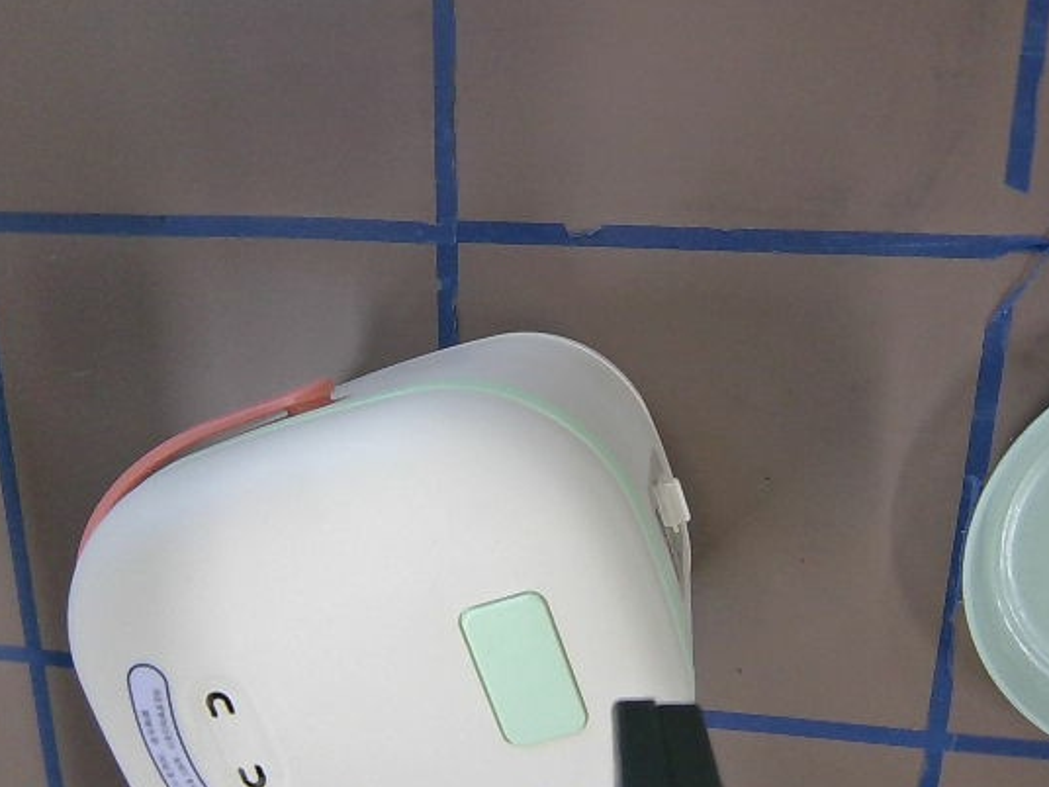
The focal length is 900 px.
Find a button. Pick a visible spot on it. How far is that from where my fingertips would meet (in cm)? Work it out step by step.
Where the fingertips would meet: at (658, 764), depth ≈ 16.0 cm
Button: at (521, 664), depth ≈ 25.4 cm
Ahead = object depth − fingertip depth = 25.4 − 16.0 = 9.4 cm
Right of the fingertips ≈ -3.2 cm
Down from the fingertips ≈ 0.7 cm
Total distance = √(ahead² + right² + down²) = √(9.4² + (-3.2)² + 0.7²) = 10.0 cm
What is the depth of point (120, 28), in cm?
40.6
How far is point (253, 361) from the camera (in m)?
0.441
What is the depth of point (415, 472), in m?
0.250
